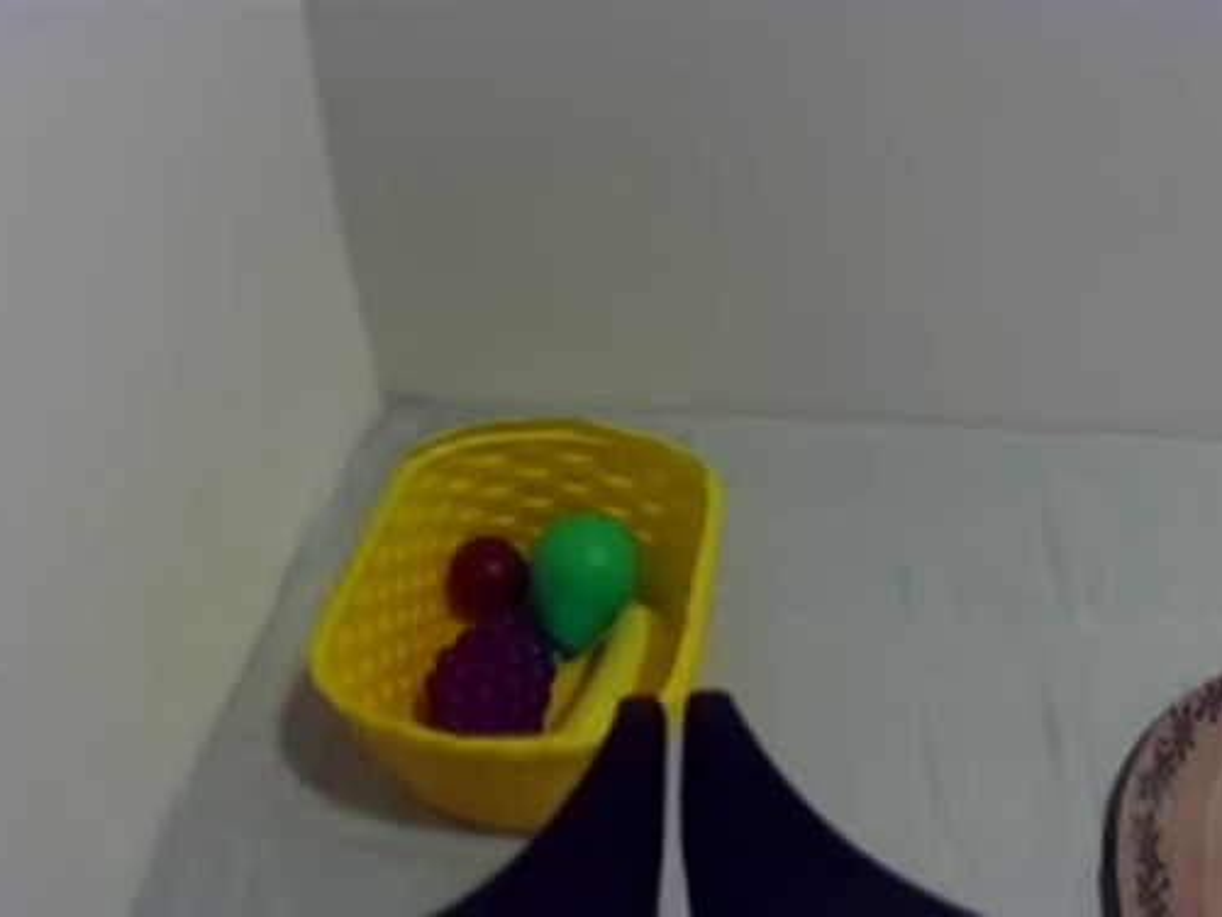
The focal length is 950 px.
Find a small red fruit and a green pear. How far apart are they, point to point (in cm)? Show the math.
Small red fruit: at (484, 574), depth ~ 54.8 cm
Green pear: at (584, 574), depth ~ 52.5 cm
Offset in the image plane ~ 6.1 cm
Depth offset = 54.8 - 52.5 = 2.3 cm
Straight-line distance = sqrt(offset in the image plane**2 + depth offset**2) = sqrt(6.1**2 + 2.3**2) = 6.5 cm
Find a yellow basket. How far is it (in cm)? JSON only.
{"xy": [374, 652], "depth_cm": 48.1}
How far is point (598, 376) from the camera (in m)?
0.741
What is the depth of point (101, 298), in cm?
42.2
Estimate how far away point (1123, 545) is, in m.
0.581
